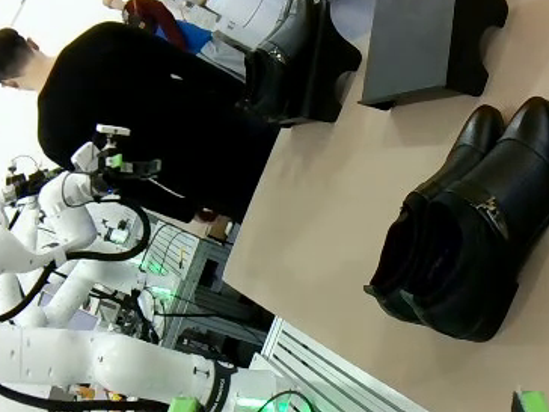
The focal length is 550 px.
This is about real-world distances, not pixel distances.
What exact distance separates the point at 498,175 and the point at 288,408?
0.73m

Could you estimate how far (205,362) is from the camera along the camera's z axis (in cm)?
109.3

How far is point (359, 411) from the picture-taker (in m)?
0.86

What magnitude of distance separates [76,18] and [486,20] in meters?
4.76

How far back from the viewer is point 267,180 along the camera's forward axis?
1263 mm

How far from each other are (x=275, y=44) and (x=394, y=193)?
1.485 ft

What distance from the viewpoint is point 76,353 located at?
39.34 inches

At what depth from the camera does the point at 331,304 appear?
80.7 cm

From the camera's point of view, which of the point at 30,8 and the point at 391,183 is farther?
the point at 30,8

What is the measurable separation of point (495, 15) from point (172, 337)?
1.78 metres

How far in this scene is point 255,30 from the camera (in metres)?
4.39

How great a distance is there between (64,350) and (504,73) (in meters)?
0.91

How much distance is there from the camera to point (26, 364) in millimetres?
957

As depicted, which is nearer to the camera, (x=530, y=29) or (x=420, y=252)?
(x=420, y=252)

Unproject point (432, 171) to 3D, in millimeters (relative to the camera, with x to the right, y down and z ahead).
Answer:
(210, -49, 712)

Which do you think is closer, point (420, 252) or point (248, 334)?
point (420, 252)

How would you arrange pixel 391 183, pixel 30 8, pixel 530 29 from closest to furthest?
pixel 530 29, pixel 391 183, pixel 30 8

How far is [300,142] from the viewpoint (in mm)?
1174

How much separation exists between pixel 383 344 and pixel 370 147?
1.188 ft

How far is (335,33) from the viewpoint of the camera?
105.3 centimetres

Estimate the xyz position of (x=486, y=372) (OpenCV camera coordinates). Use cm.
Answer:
(20.7, 16.2, 49.2)

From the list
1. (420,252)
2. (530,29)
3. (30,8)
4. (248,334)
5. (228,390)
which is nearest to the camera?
(420,252)

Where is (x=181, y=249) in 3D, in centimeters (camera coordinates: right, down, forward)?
(-40.5, 18.5, 235.2)
